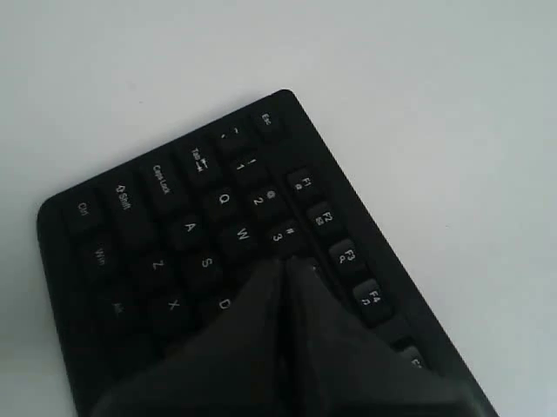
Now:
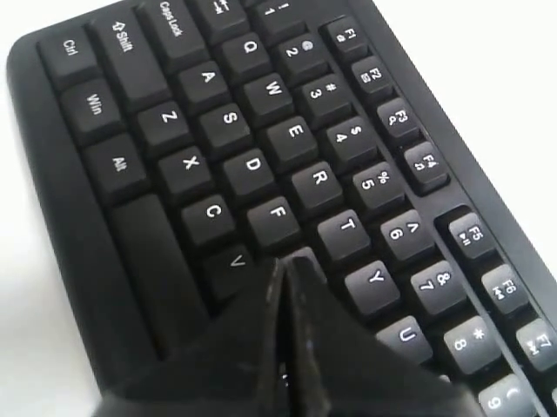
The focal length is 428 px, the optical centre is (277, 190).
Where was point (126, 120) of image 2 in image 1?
[125, 269]
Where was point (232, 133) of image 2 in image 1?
[208, 276]
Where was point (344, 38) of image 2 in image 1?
[301, 186]
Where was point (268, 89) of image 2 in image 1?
[238, 235]
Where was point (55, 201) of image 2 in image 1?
[68, 339]
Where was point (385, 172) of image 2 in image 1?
hidden
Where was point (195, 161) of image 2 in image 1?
[177, 303]
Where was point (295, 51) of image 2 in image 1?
[261, 200]
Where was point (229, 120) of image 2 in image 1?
[206, 264]
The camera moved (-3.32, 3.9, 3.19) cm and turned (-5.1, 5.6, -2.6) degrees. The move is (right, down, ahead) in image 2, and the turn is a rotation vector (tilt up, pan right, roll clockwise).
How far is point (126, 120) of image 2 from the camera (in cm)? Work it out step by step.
Match in image 1: (125, 269)
Lens distortion: small
Without the rotation = (125, 269) rotated by (5.1, -5.6, 2.6) degrees = (75, 224)
Shift in y = 224 − 120 = 104 px
Pixels from centre = 224 − 190 = 34 px
Depth = (focal length × move down − pixels from centre × move ahead) / shift = (428 × 3.9 − 34 × 3.19) / 104 = (1669.2 − 108.46) / 104 = 1560.74 / 104 = 15.0 cm
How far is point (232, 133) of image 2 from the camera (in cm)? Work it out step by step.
Match in image 1: (208, 276)
Lens distortion: small
Without the rotation = (208, 276) rotated by (5.1, -5.6, 2.6) degrees = (162, 234)
Shift in y = 234 − 133 = 101 px
Pixels from centre = 234 − 190 = 44 px
Depth = (focal length × move down − pixels from centre × move ahead) / shift = (428 × 3.9 − 44 × 3.19) / 101 = (1669.2 − 140.36) / 101 = 1528.84 / 101 = 15.1 cm
